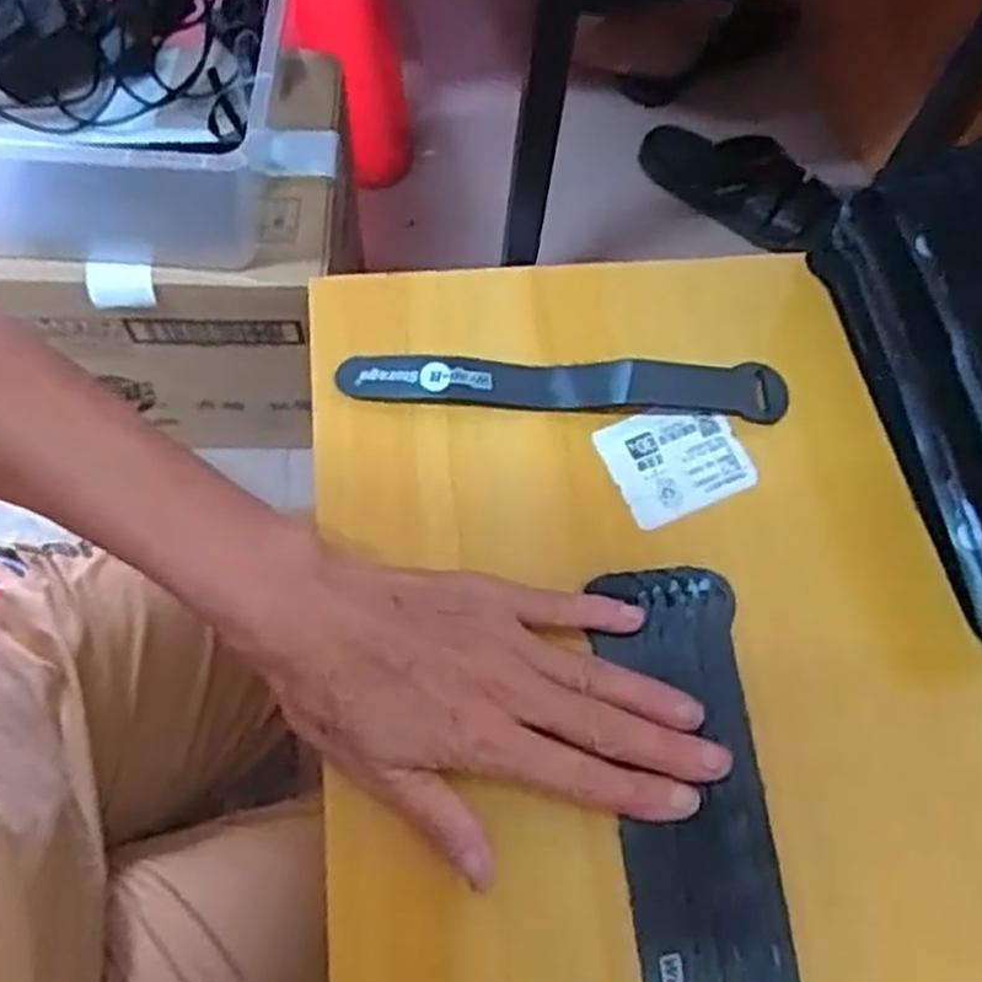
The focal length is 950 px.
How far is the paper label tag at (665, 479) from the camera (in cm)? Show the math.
Opposite edges: (612, 482), (732, 428)
Actual span ≈ 5.6 cm
Span in pixels = sqrt((732 - 612)^2 + (482 - 428)^2) = 132 px
Distance from the camera = focal length * actual span / span in pixels = 950 * 5.6 / 132 = 40.3 cm
